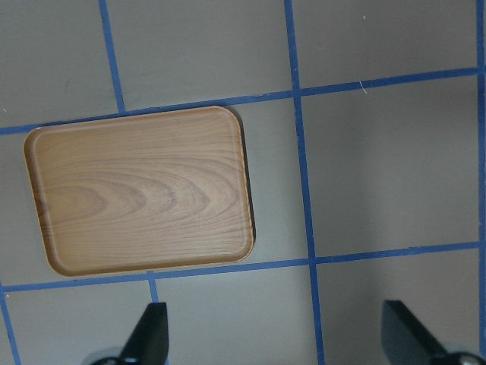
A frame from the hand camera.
Query: Width of the tray at (x=145, y=191) please.
Result: Something like 0.313 meters.
Query: Depth of the tray at (x=145, y=191) from the viewer?
Result: That's 0.506 meters.
